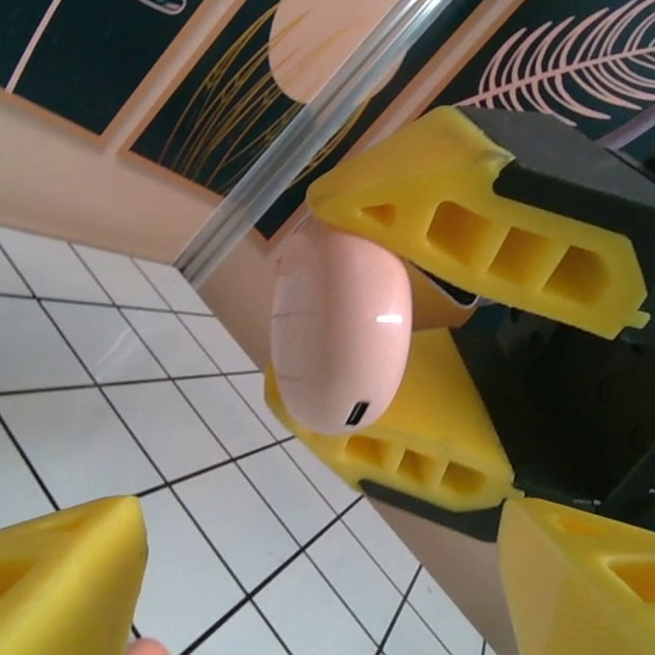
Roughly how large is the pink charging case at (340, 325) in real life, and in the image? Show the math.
True span ≈ 4.0 cm
Endpoints: (325, 432), (353, 236)
Span in pixels = √((353 − 325)² + (432 − 236)²) = 198 px
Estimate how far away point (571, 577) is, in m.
0.068
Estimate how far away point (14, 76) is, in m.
0.457
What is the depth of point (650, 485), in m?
0.125
